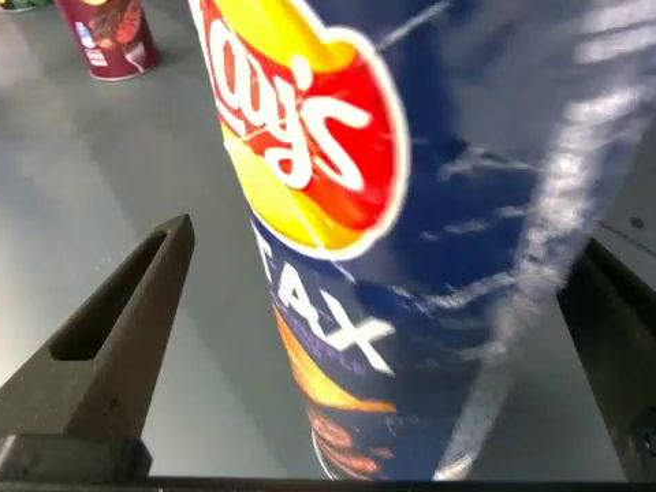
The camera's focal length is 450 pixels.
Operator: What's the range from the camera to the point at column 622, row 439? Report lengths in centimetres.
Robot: The camera depth at the point at column 622, row 439 is 8.8 centimetres.
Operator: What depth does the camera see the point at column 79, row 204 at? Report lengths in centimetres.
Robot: The camera's distance to the point at column 79, row 204 comes out to 30.6 centimetres.
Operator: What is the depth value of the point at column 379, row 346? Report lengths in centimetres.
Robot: From the viewpoint of this photo, the point at column 379, row 346 is 7.8 centimetres away.
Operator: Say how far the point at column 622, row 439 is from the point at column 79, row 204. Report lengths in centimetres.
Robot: From the point at column 622, row 439 to the point at column 79, row 204 it is 31.9 centimetres.
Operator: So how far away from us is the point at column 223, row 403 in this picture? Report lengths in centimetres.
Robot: Judging by eye, the point at column 223, row 403 is 20.4 centimetres from the camera.
